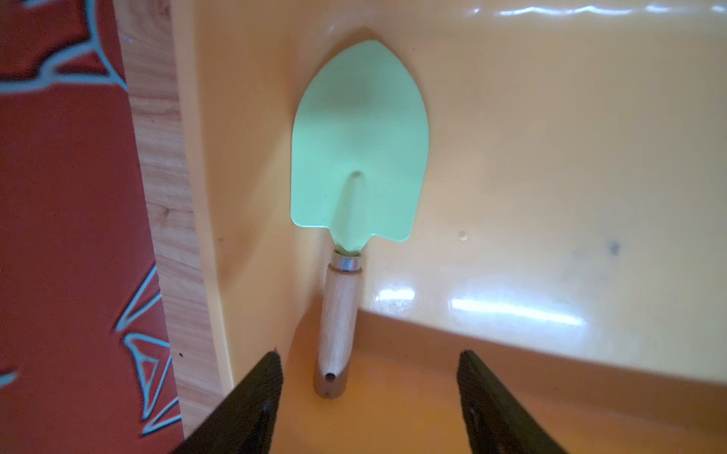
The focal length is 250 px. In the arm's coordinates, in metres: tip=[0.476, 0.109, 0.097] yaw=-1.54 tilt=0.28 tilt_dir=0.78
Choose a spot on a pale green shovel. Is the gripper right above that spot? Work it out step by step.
Pale green shovel: pixel (359, 128)
Where the gripper would land: (389, 272)
Gap right in the picture ≈ -0.014 m
Gap up in the picture ≈ 0.082 m
Picture right, in the arm's axes = (cos(yaw), sin(yaw)) = (cos(-1.54), sin(-1.54)) = (0.031, -1.000)
Picture up, in the arm's axes = (-sin(yaw), cos(yaw)) = (1.000, 0.031)
Move = gap right * picture right + gap up * picture up = -0.014 * (0.031, -1.000) + 0.082 * (1.000, 0.031) = (0.082, 0.017) m
Goal = tip + move = (0.476, 0.109) + (0.082, 0.017) = (0.558, 0.126) m
Distance to move = sqrt(0.082^2 + 0.017^2) = 0.084 m
Lined up (within 0.02 m)? 0.084 >= 0.02, so no
